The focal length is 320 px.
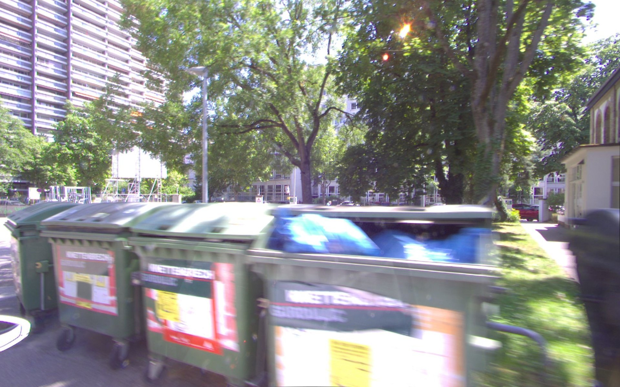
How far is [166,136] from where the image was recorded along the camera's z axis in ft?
35.3

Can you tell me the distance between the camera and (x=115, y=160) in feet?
93.0

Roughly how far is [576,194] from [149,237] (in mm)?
19729

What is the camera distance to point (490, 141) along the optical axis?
358 inches

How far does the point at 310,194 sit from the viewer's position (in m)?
14.1

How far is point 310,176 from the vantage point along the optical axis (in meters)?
14.3

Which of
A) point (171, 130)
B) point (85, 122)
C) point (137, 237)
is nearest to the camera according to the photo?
point (137, 237)

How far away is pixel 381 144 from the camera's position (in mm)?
17876

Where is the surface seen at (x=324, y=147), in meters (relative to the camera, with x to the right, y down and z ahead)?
(0.91, -3.28, 20.71)

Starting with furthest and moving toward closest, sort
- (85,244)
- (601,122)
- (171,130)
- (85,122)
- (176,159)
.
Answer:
(85,122) → (601,122) → (176,159) → (171,130) → (85,244)

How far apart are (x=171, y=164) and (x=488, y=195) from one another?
12987 mm

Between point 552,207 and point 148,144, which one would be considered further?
point 552,207

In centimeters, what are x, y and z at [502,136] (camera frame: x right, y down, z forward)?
(593, -188, 980)

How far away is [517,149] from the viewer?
15.7 m

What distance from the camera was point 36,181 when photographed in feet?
199

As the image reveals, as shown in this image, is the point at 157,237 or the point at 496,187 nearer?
the point at 157,237

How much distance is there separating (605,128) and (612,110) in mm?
1937

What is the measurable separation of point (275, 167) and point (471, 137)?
13.0m

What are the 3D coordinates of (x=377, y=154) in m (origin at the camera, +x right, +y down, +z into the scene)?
(3.67, -2.36, 17.41)

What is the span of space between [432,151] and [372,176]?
3.29m

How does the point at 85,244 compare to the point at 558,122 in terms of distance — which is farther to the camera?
the point at 558,122

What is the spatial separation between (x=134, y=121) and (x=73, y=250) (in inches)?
326

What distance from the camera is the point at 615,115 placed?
16.6 metres
